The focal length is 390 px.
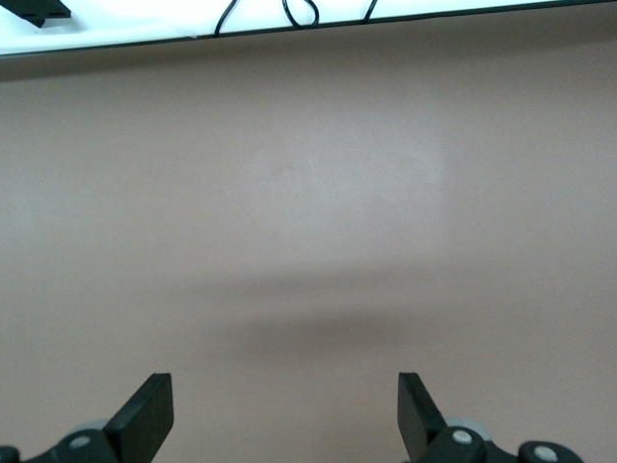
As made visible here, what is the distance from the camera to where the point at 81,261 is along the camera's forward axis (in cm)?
58.4

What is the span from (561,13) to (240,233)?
0.543 meters

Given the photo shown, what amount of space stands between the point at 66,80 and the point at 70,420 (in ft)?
1.717

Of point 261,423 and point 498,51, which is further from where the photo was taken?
point 261,423

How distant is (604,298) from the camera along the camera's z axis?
0.537m

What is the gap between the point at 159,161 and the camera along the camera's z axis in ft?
1.872

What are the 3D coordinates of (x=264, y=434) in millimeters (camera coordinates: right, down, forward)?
(-66, 308, 576)

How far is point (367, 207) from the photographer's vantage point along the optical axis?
1.817 ft

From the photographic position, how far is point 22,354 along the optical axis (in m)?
0.597

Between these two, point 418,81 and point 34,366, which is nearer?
point 418,81

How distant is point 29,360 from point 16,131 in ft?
1.164

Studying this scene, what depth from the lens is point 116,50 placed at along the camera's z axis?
56.8 cm

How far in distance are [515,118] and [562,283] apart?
9.55 inches

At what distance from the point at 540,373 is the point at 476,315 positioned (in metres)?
0.124

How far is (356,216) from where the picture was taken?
55.5 centimetres

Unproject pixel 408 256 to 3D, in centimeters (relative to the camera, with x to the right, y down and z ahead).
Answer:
(14.4, 3.6, 55.3)

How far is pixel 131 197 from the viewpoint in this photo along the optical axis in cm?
57.6

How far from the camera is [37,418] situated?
1.966 feet

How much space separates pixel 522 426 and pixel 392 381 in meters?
0.199

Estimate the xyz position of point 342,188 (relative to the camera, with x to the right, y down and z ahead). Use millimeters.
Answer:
(49, -61, 555)
